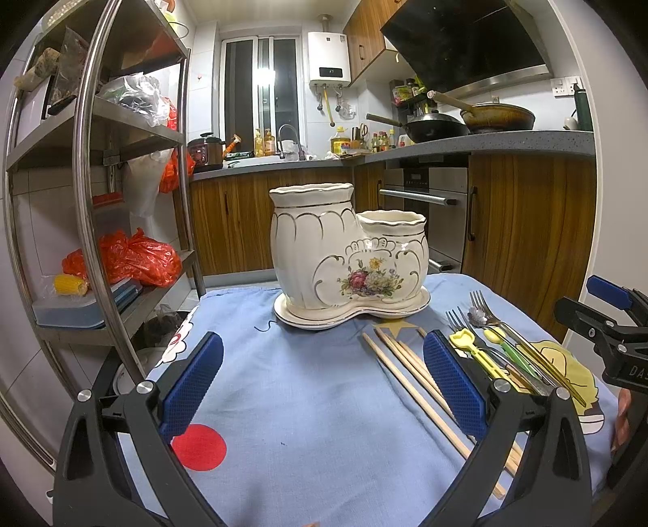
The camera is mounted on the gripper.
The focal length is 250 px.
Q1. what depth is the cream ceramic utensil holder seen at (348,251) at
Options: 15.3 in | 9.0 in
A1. 9.0 in

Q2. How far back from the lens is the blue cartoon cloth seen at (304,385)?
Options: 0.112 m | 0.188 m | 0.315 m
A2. 0.188 m

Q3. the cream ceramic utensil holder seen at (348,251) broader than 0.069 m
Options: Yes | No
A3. Yes

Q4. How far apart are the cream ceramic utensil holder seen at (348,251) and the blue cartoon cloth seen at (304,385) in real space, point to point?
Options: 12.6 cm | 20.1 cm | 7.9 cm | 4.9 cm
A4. 12.6 cm

